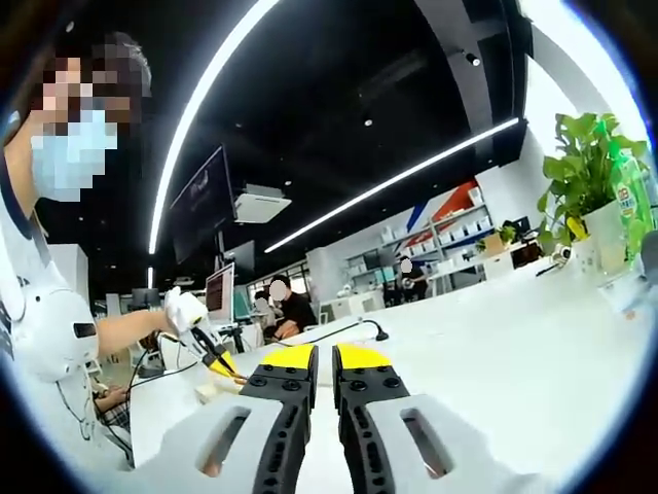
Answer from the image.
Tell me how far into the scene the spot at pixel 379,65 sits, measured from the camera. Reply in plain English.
The spot at pixel 379,65 is at a depth of 1.69 m.

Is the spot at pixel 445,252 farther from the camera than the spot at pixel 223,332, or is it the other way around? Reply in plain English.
Comparing how far the spot at pixel 445,252 and the spot at pixel 223,332 are from the camera, the farther is the spot at pixel 445,252.

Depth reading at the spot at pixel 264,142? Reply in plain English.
The camera sees the spot at pixel 264,142 at a depth of 2.56 m.

